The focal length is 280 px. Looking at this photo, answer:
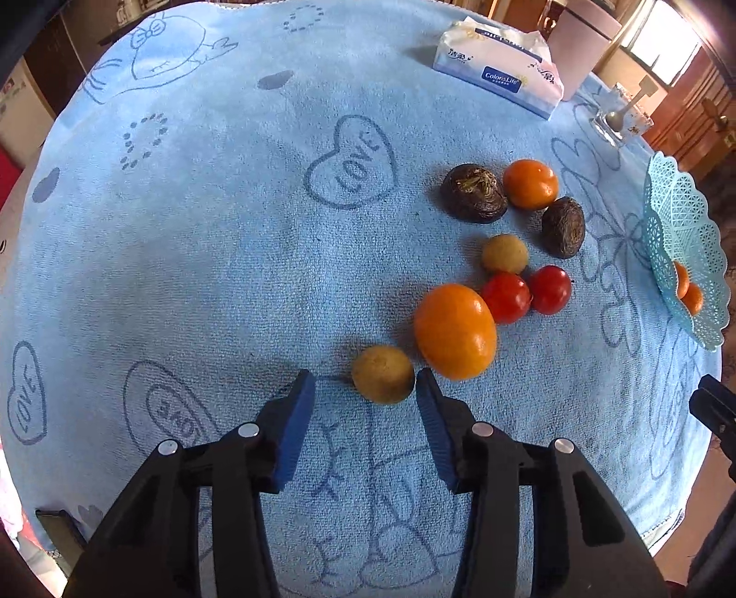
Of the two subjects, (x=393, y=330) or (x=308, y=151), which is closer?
(x=393, y=330)

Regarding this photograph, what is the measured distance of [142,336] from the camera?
0.125 metres

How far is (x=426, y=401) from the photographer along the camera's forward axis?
0.336 ft

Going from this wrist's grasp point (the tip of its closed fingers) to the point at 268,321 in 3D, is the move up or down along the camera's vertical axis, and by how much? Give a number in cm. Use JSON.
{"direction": "up", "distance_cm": 2.6}

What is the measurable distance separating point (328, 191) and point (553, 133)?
0.737ft

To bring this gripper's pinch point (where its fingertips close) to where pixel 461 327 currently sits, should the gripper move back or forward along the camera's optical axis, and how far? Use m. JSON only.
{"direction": "back", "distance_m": 0.018}

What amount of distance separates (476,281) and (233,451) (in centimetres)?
14.0

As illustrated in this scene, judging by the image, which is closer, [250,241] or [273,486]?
[273,486]

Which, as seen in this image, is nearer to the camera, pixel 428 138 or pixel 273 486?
pixel 273 486

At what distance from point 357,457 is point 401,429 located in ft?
0.083

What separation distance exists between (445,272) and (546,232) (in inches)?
2.94

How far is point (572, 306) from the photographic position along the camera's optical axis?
0.151 m

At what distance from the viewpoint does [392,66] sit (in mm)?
192

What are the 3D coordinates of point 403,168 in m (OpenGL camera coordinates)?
(0.024, 0.085, -0.164)

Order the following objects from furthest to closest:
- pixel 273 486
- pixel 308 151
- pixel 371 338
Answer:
pixel 308 151, pixel 371 338, pixel 273 486

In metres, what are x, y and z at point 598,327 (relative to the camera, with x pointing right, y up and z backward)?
(0.165, -0.017, -0.149)

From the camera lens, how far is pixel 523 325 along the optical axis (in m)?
0.146

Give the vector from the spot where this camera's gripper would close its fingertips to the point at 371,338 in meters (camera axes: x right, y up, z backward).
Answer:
(0.003, 0.018, -0.007)

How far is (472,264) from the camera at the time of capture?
0.498 ft

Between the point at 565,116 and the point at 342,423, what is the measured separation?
0.362 m

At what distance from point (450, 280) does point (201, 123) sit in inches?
8.53

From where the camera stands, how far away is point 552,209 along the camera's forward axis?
0.140m

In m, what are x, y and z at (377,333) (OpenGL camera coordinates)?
(0.006, -0.015, -0.138)

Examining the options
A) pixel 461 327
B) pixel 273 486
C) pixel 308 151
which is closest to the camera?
pixel 273 486

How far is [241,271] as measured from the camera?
13.9cm

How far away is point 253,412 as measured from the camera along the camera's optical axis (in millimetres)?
123

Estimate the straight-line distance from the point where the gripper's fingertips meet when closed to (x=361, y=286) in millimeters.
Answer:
45
